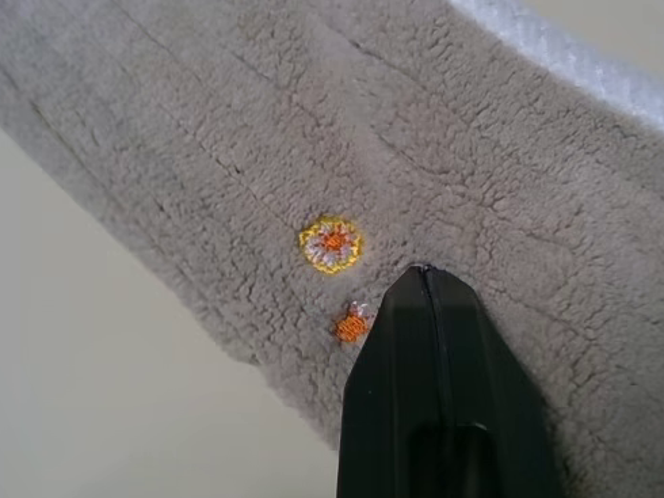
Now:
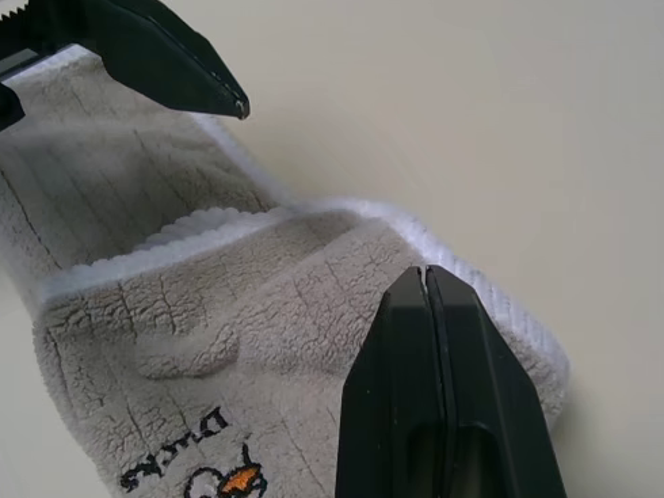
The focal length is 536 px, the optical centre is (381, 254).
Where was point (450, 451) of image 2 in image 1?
on the gripper
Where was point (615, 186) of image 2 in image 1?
out of view
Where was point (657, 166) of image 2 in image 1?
out of view
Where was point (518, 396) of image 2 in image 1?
on the gripper
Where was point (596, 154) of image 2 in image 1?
out of view
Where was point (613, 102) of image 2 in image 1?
out of view
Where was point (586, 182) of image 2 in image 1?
out of view
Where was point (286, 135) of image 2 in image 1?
out of view
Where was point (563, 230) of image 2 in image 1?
out of view
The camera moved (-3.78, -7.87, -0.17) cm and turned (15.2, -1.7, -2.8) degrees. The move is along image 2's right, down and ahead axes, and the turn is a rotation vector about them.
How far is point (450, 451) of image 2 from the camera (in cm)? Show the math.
Match in image 1: it moves with the camera, so can't triangulate
Depth by eye ≈ 8.5 cm
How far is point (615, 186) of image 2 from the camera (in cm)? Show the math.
Match in image 1: out of view, so can't triangulate
Depth by eye ≈ 21.7 cm
